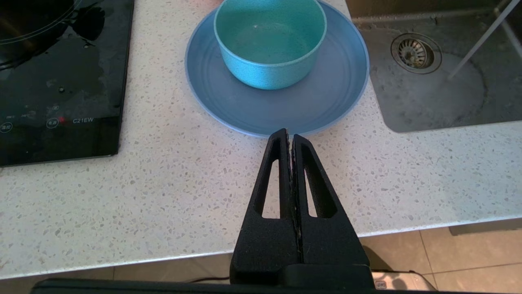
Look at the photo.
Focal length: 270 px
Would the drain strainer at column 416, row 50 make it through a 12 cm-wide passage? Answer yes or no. Yes
